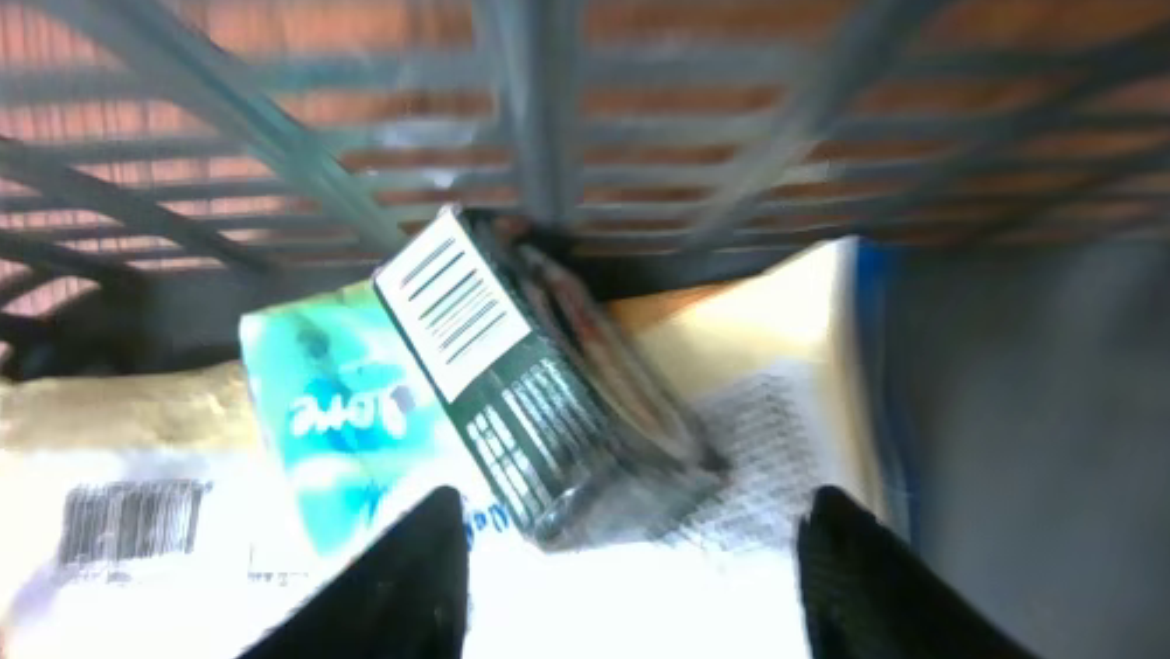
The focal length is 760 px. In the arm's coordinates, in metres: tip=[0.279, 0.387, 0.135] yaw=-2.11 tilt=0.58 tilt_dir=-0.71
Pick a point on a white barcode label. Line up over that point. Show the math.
White barcode label: pixel (458, 311)
Spot straight below the gripper: (602, 494)
Offset right in the image ≈ -0.025 m
Offset up in the image ≈ 0.030 m
Image right, in the arm's axes = (cos(yaw), sin(yaw)) = (cos(-2.11), sin(-2.11)) = (-0.513, -0.858)
Image up, in the arm's axes = (-sin(yaw), cos(yaw)) = (0.858, -0.513)
Move = offset right × image right + offset up × image up = -0.025 × (-0.513, -0.858) + 0.030 × (0.858, -0.513) = (0.039, 0.006) m
Target = tip + move = (0.279, 0.387) + (0.039, 0.006) = (0.318, 0.393) m
Length of the move = √(0.039² + 0.006²) = 0.039 m
Lined up to begin with (within 0.02 m)? 0.039 ≥ 0.02, so no
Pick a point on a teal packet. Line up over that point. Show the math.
Teal packet: pixel (335, 419)
Spot straight below the gripper: (602, 494)
Offset right in the image ≈ -0.050 m
Offset up in the image ≈ 0.008 m
Image right, in the arm's axes = (cos(yaw), sin(yaw)) = (cos(-2.11), sin(-2.11)) = (-0.513, -0.858)
Image up, in the arm's axes = (-sin(yaw), cos(yaw)) = (0.858, -0.513)
Move = offset right × image right + offset up × image up = -0.050 × (-0.513, -0.858) + 0.008 × (0.858, -0.513) = (0.033, 0.039) m
Target = tip + move = (0.279, 0.387) + (0.033, 0.039) = (0.312, 0.426) m
Length of the move = √(0.033² + 0.039²) = 0.051 m
Lined up to begin with (within 0.02 m)? 0.051 ≥ 0.02, so no
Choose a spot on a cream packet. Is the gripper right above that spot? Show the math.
Cream packet: pixel (790, 403)
Spot straight below the gripper: (602, 494)
Offset right in the image ≈ 0.044 m
Offset up in the image ≈ 0.012 m
Image right, in the arm's axes = (cos(yaw), sin(yaw)) = (cos(-2.11), sin(-2.11)) = (-0.513, -0.858)
Image up, in the arm's axes = (-sin(yaw), cos(yaw)) = (0.858, -0.513)
Move = offset right × image right + offset up × image up = 0.044 × (-0.513, -0.858) + 0.012 × (0.858, -0.513) = (-0.012, -0.044) m
Target = tip + move = (0.279, 0.387) + (-0.012, -0.044) = (0.267, 0.343) m
Length of the move = √((-0.012)² + (-0.044)²) = 0.046 m
Lined up (within 0.02 m)? 0.046 ≥ 0.02, so no
